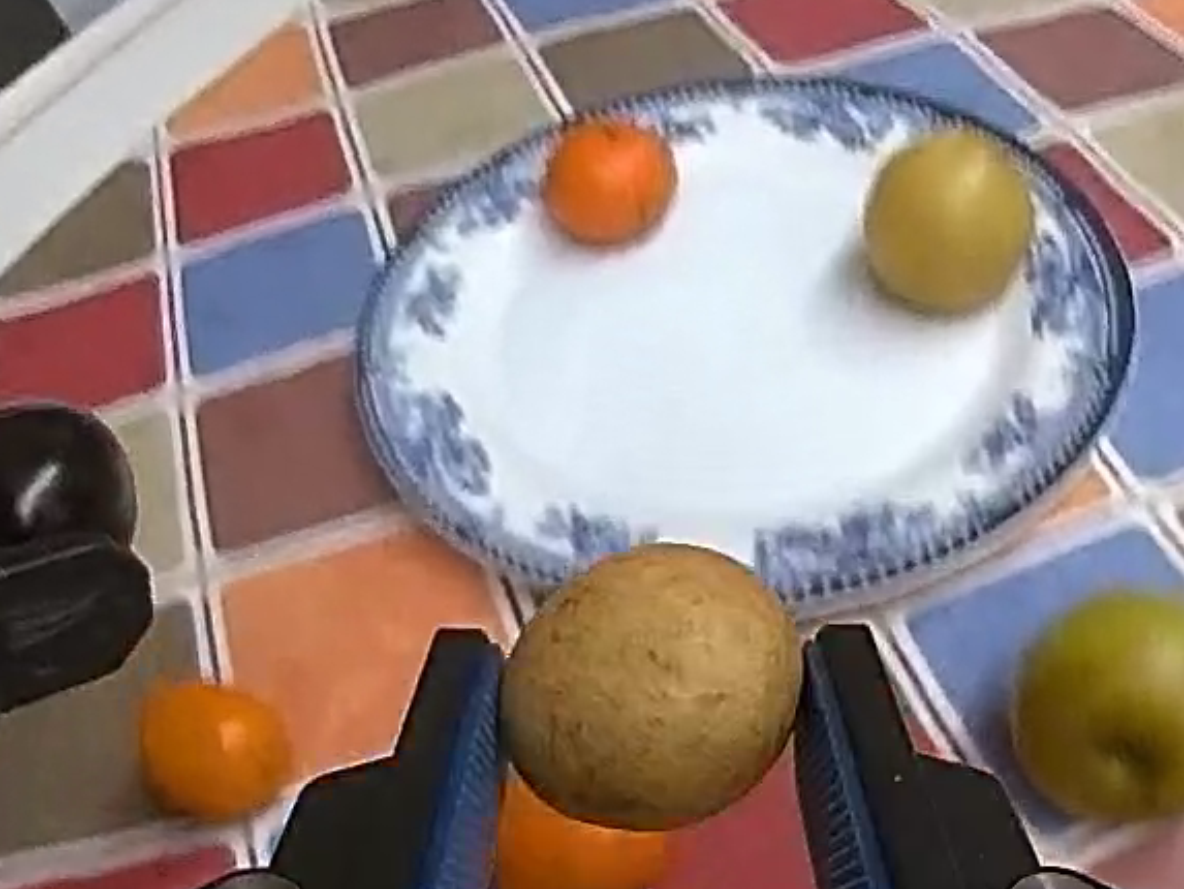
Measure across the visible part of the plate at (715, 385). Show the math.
Physical size: about 21.6 cm
Edges: (369, 303), (1124, 373)
Apparent size = sqrt((1124 - 369)^2 + (373 - 303)^2) = 758 px
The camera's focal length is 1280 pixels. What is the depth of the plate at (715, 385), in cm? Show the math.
Depth = focal length * physical size / apparent size = 1280 * 21.6 / 758 = 36.5 cm
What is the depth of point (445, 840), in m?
0.09
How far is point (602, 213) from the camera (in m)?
0.38
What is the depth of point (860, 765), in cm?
9.2
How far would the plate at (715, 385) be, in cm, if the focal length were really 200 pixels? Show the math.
Depth = focal length * physical size / apparent size = 200 * 21.6 / 758 = 5.7 cm
